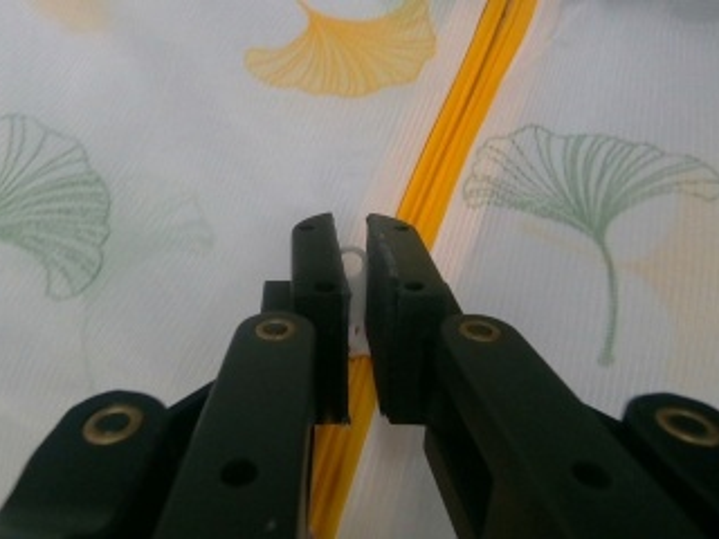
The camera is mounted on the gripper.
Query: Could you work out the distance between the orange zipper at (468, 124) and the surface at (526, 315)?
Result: 5.0 cm
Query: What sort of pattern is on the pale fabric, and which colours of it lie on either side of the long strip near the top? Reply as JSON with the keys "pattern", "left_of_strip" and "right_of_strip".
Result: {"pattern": "fan-shaped leaves", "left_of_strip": "yellow", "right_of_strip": "green"}
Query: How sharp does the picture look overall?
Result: Slightly soft and a bit grainy
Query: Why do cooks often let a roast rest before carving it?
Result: So it keeps more of its juices
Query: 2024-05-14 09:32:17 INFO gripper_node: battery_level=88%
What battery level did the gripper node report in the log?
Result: The gripper node reported a battery level of 88%.
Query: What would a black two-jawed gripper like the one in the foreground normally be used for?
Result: It is normally used to grasp, hold and move objects.
